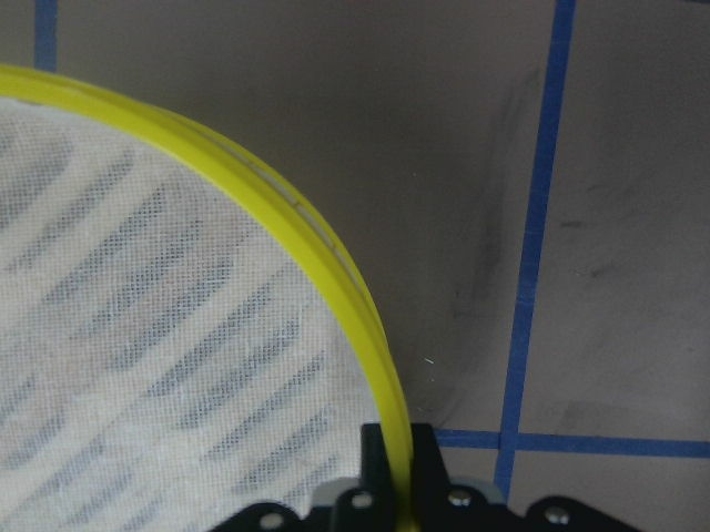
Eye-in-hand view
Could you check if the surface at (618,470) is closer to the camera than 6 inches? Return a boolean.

False

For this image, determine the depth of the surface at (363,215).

Approximately 10.0 inches

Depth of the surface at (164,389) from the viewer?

Approximately 6.1 inches

